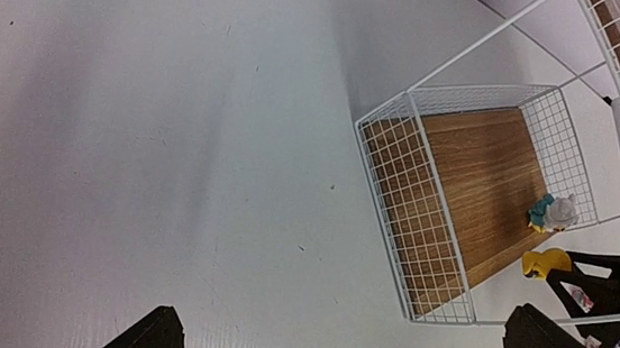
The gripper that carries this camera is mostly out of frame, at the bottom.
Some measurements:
In 3D, how far are the fingertips from the yellow toy at 539,264?
13.6 inches.
